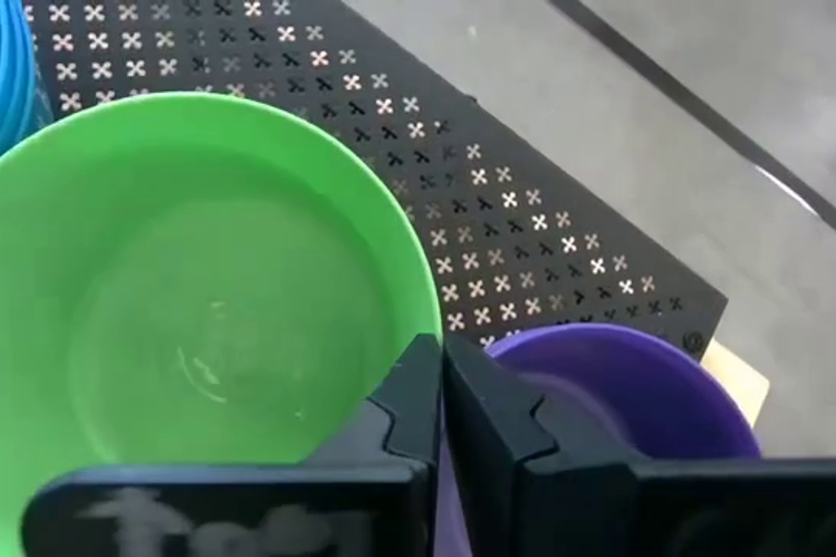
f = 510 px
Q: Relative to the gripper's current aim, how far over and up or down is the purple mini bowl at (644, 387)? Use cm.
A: 7.0 cm right / 3.7 cm down.
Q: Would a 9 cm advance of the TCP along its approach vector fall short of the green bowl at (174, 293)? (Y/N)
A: N.
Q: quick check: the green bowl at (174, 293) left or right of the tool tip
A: Left.
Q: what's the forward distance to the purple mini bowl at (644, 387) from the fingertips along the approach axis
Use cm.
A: Roughly 4.7 cm.
